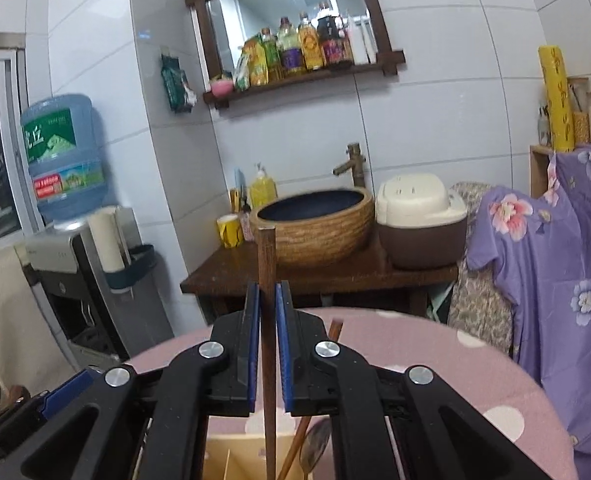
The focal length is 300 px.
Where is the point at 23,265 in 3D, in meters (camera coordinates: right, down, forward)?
(-0.927, 0.116, 0.730)

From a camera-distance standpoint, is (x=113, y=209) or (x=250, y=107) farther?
(x=250, y=107)

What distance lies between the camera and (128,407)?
54 mm

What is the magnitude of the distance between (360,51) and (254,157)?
58.2 centimetres

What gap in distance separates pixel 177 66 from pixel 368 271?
90.7 centimetres

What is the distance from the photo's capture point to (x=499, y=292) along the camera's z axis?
635 mm

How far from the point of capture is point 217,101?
42.11 inches

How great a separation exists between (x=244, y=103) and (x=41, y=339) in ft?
3.949

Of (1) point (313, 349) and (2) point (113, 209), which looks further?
(2) point (113, 209)

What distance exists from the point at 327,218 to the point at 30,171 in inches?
35.79

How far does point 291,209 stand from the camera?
41.19 inches

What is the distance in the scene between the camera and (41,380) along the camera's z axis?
2.350ft

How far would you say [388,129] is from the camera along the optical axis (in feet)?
3.353

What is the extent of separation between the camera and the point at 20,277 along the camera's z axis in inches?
28.09

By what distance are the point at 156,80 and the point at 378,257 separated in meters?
0.873

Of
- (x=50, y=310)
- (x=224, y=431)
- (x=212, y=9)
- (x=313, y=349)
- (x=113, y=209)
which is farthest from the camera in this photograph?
(x=212, y=9)

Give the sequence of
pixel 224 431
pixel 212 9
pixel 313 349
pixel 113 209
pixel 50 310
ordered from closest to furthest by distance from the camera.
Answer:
pixel 313 349, pixel 224 431, pixel 113 209, pixel 50 310, pixel 212 9

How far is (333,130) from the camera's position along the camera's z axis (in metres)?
1.066

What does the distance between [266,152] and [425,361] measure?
95.2cm

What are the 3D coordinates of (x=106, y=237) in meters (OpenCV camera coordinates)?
(-0.502, 0.003, 0.701)

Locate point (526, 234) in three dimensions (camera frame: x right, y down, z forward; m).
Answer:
(0.566, 0.003, 0.582)

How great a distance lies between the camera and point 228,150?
1.177m

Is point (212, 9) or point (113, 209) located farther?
point (212, 9)
